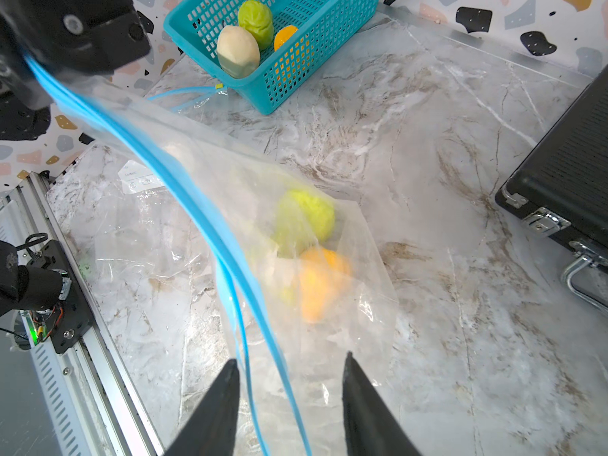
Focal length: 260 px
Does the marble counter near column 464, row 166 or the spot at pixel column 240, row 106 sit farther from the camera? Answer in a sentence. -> From the camera's viewpoint, the farther of the marble counter near column 464, row 166 and the spot at pixel column 240, row 106 is the spot at pixel column 240, row 106.
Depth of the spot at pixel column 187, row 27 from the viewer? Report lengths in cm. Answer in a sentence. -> Measured from the camera, the spot at pixel column 187, row 27 is 45.8 cm away.
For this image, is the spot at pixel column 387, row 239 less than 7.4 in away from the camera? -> no
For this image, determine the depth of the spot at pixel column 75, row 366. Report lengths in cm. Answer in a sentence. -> The distance between the lens and the spot at pixel column 75, row 366 is 37.5 cm.
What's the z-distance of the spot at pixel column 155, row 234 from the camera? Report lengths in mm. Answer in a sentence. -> From the lens, the spot at pixel column 155, row 234 is about 424 mm away.
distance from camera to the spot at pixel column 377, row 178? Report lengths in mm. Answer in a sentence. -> The z-distance from the camera to the spot at pixel column 377, row 178 is 377 mm.
